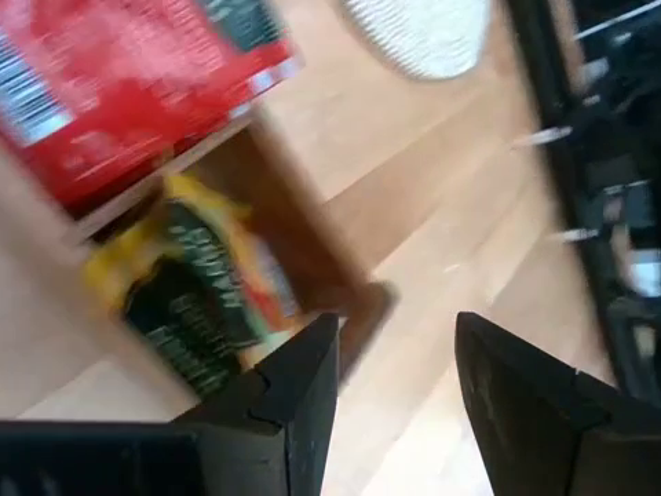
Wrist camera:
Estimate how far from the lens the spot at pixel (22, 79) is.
4.3in.
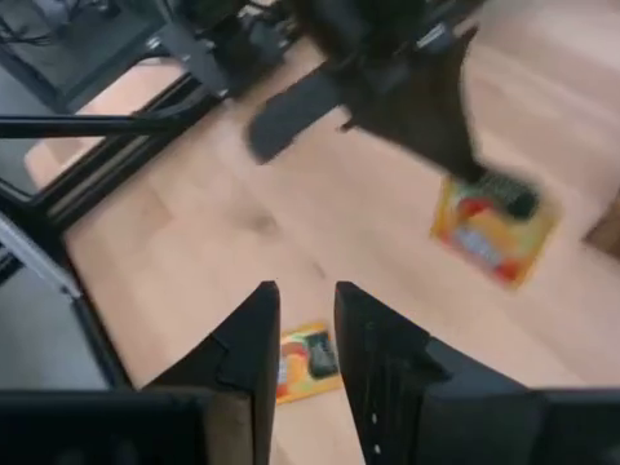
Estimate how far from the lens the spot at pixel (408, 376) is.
2.6in.
